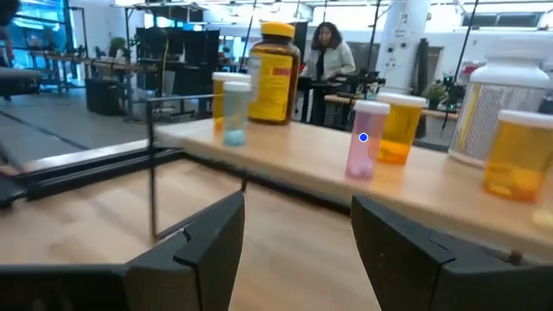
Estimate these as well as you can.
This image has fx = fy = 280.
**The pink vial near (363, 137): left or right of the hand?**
right

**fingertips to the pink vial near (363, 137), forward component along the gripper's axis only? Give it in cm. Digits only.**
12.0

